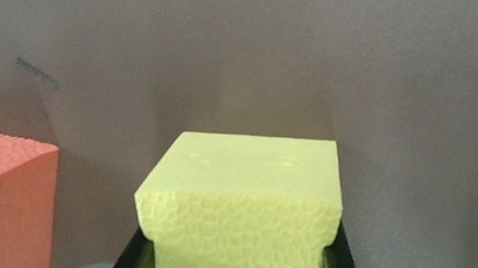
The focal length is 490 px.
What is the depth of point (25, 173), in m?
0.178
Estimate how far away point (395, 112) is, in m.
0.186
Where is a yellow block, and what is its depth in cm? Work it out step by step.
Pixel: (239, 212)
Endpoints: (156, 251), (321, 251)
Size in pixels = 321 − 156 = 165 px
True size ≈ 4.7 cm
Depth = focal length × true size / size in pixels = 490 × 4.7 / 165 = 14.0 cm
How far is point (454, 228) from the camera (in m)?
0.191
